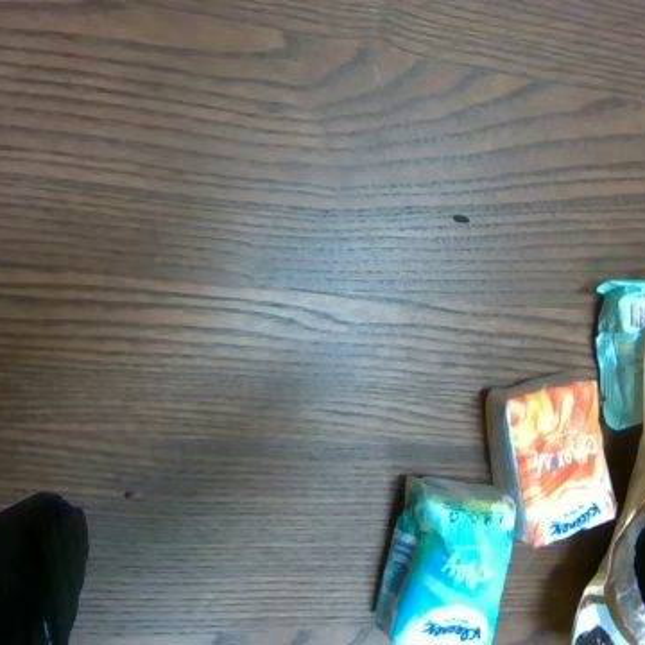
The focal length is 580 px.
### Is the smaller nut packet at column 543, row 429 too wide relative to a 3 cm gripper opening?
yep

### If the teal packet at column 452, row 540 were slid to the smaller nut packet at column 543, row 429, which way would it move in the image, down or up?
up

